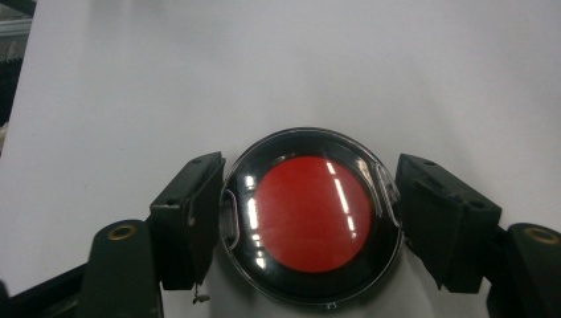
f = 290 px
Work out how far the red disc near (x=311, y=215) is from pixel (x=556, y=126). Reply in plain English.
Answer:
Approximately 11.3 centimetres.
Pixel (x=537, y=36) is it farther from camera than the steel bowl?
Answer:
There isn't a steel bowl in this view.
